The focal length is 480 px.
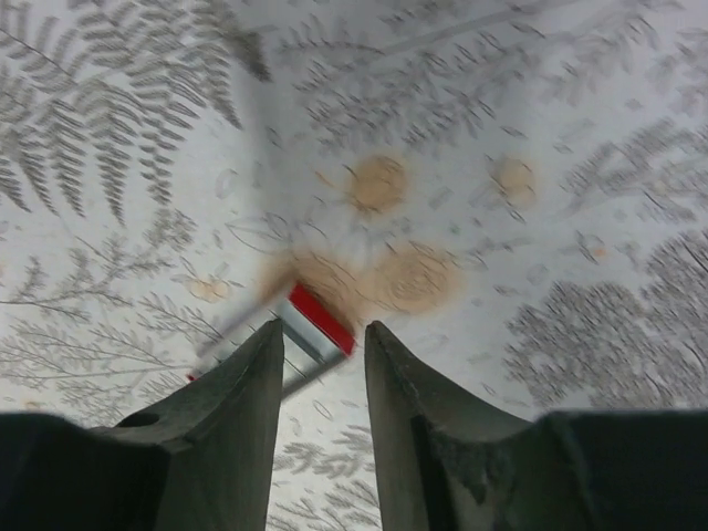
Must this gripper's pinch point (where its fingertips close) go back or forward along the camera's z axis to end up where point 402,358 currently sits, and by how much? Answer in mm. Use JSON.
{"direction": "back", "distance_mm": 41}

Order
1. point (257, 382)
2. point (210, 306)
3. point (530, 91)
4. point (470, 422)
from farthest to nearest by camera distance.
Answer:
point (210, 306)
point (530, 91)
point (257, 382)
point (470, 422)

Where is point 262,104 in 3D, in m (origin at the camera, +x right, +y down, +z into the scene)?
(-0.031, -0.054, 0.160)

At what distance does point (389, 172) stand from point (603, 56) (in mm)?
70

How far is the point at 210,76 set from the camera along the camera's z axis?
158 mm

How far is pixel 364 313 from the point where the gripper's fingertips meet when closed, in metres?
0.045

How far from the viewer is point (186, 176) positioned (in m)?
0.175

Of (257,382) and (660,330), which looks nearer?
(257,382)

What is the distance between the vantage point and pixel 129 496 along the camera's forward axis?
0.146 feet

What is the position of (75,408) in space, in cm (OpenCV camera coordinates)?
(-14.9, 7.7, 24.5)

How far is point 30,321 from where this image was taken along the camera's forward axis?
22.0cm

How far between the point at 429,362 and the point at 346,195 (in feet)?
0.256

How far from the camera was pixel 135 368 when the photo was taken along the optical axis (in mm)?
225

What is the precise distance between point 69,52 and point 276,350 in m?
0.128

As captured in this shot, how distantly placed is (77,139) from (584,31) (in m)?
0.174

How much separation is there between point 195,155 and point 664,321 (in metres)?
0.179

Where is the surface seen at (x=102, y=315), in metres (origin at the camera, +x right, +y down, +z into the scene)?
(-0.116, 0.023, 0.212)

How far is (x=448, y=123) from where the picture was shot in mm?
155

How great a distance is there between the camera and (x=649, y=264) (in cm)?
16.7

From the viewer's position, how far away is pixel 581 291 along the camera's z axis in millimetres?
175

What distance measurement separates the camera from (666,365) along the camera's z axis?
18.4 cm

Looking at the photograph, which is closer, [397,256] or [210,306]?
[397,256]

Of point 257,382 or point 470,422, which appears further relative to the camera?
point 257,382

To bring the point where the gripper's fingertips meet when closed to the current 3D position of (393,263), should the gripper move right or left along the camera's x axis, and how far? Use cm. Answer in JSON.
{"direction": "right", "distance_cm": 2.4}

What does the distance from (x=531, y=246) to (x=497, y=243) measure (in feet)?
0.038

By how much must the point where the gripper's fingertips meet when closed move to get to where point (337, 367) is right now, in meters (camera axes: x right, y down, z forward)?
(0.003, 0.024, 0.056)

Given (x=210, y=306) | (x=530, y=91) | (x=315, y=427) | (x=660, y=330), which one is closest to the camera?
(x=530, y=91)
